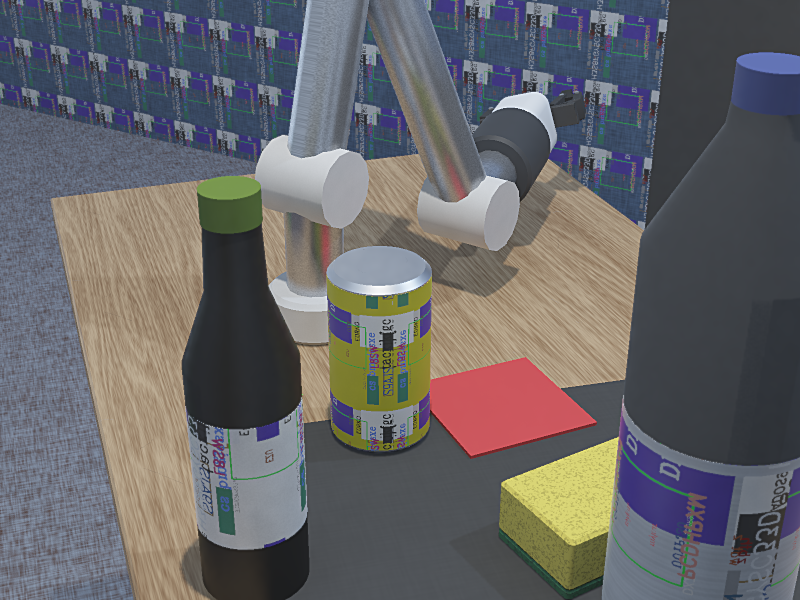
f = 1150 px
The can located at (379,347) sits 70 cm from the camera.
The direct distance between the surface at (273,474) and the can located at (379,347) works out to 15 cm.
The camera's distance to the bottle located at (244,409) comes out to 56 cm.
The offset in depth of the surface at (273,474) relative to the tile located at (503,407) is -21 cm.
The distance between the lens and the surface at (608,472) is 66 cm.
